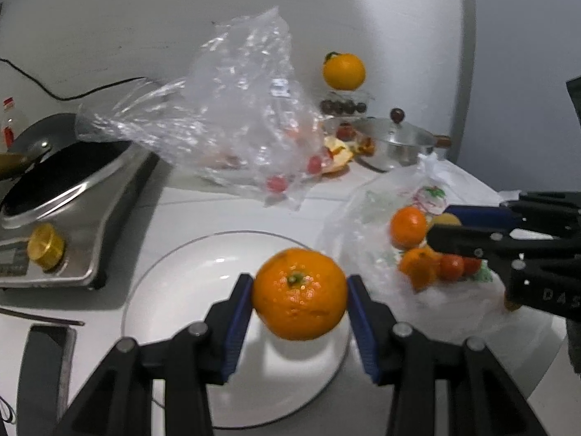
Of the two, the orange at x=300, y=287 and the white plate, the one nearest the camera is the orange.
To grasp the orange at x=300, y=287, the gripper must open about 0.041 meters.
The vector from the white plate at x=278, y=375 to the orange at x=300, y=287 has a length of 0.098 meters.
The distance between the lens and the plastic bag at x=238, y=122 is 0.307 meters.
